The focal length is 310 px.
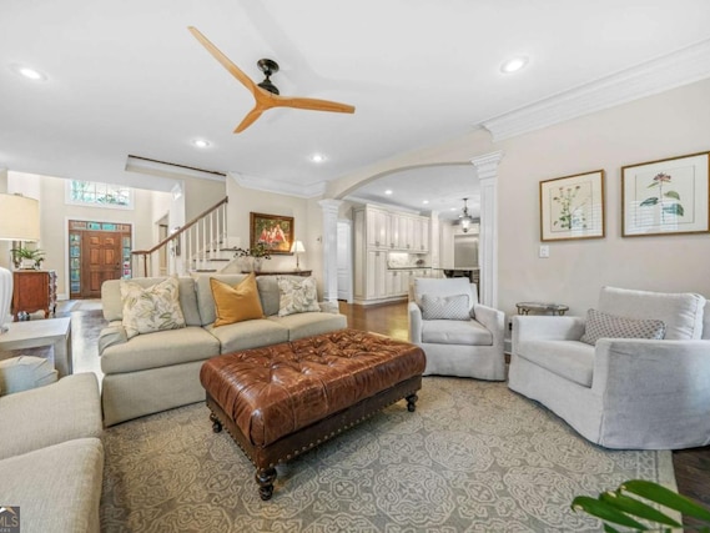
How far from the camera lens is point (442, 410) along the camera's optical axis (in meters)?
2.23

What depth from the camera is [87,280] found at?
730 cm

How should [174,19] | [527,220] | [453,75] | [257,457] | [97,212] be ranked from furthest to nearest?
[97,212] > [527,220] > [453,75] > [174,19] > [257,457]

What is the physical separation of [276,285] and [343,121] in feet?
6.15

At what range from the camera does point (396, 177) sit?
18.2ft

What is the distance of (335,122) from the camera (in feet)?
10.6

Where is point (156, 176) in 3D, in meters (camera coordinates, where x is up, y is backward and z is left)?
(1.47, -4.86, 3.25)

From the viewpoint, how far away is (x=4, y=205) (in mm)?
1662

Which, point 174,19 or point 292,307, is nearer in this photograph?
point 174,19

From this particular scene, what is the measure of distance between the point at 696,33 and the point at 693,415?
7.88 ft

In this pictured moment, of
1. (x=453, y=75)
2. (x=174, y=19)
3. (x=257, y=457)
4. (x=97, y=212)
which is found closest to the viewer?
(x=257, y=457)

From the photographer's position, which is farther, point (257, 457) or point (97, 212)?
point (97, 212)

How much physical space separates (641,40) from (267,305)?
362 cm

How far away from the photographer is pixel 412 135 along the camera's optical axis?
11.7ft

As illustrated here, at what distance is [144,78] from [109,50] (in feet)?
1.03

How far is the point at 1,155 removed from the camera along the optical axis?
3.78 meters

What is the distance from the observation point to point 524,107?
9.77 ft

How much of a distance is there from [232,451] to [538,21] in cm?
314

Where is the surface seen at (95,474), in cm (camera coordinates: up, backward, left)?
(-65, -92, 82)

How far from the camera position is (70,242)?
276 inches

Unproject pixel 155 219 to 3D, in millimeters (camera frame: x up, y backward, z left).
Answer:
(1264, -7884, 5318)

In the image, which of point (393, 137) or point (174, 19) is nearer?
point (174, 19)

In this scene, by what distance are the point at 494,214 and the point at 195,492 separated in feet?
11.1
